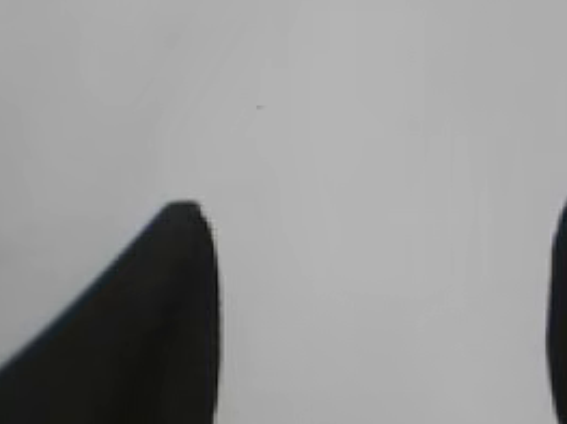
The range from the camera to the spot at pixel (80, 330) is 94mm.
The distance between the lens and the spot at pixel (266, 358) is 350mm.
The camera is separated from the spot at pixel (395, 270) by 359mm.
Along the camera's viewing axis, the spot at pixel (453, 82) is 391mm out.
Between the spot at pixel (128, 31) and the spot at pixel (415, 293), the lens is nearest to the spot at pixel (415, 293).
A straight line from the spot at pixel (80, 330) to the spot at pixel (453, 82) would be 314mm long.
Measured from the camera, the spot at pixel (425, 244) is 363mm away.
